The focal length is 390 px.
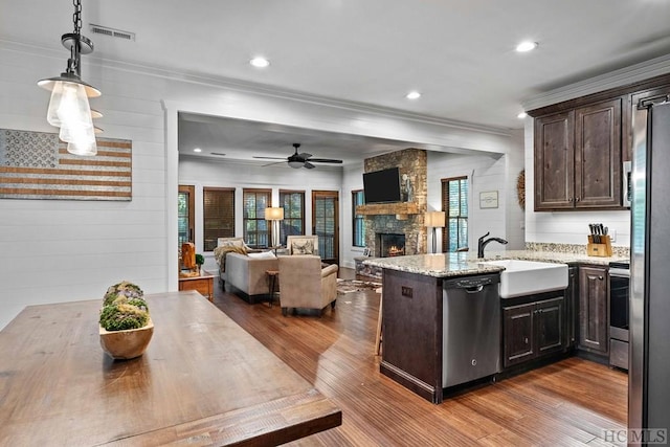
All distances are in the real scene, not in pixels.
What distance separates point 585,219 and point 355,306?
10.7 ft

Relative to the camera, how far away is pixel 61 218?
3408 mm

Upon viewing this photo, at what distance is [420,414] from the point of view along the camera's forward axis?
2.62 metres

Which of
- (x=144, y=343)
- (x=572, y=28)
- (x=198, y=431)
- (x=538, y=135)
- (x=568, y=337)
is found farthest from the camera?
(x=538, y=135)

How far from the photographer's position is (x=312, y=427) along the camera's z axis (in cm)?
96

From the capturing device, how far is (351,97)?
471 centimetres

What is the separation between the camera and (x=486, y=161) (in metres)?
7.03

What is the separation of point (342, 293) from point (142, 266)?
3.91 meters

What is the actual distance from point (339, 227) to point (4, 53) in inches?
343

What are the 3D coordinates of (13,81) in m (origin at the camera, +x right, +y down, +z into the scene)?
(-2.67, -1.18, 3.23)

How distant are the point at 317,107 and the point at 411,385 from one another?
10.7ft

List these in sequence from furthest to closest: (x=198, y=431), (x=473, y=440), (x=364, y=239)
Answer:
(x=364, y=239), (x=473, y=440), (x=198, y=431)

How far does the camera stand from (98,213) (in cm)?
356

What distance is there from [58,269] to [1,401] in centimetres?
283

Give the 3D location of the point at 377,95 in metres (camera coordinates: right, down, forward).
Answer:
(0.51, -1.52, 4.65)

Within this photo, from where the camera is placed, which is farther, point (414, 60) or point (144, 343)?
point (414, 60)

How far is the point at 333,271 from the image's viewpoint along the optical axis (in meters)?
5.67

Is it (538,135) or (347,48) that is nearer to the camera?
(347,48)

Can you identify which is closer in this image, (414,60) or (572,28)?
(572,28)

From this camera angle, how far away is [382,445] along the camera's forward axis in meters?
2.27

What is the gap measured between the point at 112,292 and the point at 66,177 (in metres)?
2.21

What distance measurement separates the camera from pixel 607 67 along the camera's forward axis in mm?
3869

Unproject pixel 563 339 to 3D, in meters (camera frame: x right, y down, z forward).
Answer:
(2.09, 1.06, 3.57)
